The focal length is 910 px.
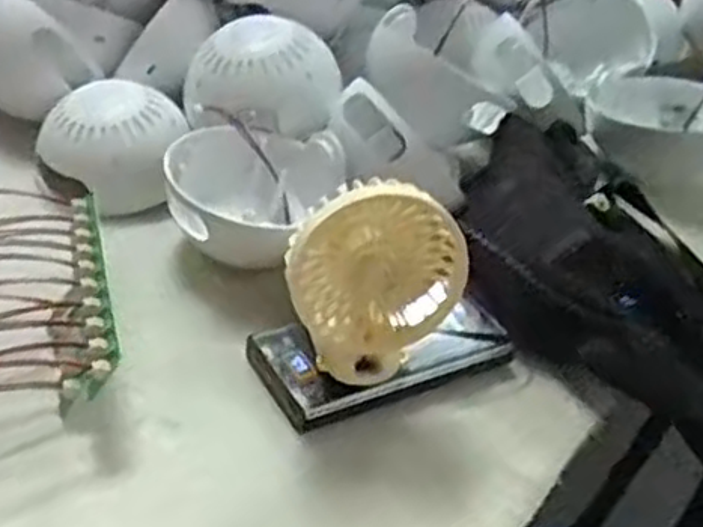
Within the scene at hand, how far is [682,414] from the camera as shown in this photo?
22.89 inches

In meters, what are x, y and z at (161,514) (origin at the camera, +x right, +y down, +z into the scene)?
(-0.092, 0.122, 0.434)

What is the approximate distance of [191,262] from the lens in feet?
1.900

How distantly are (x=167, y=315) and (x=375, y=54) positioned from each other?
0.833 ft

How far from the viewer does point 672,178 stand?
729 millimetres

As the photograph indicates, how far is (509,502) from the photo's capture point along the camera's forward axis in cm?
48.2

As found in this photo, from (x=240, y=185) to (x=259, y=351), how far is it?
5.58 inches

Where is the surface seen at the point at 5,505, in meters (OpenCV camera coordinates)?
(-0.166, 0.116, 0.422)

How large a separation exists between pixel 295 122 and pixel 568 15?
379 millimetres

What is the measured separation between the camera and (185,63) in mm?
657

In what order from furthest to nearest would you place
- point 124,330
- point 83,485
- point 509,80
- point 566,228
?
1. point 509,80
2. point 566,228
3. point 124,330
4. point 83,485

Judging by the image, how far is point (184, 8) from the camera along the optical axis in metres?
0.666

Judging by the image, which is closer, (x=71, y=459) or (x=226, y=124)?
(x=71, y=459)

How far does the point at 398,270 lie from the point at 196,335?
0.145m

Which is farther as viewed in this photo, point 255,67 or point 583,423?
point 255,67

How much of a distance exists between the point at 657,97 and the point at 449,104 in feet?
0.649

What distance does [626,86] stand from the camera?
0.763 meters

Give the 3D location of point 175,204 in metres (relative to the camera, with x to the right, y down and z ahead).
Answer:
(-0.110, -0.037, 0.556)

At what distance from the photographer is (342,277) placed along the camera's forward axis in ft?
1.480

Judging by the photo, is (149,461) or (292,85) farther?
(292,85)

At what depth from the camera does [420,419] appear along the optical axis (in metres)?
0.514

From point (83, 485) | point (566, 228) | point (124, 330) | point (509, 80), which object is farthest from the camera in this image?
point (509, 80)

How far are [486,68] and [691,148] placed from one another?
6.39 inches
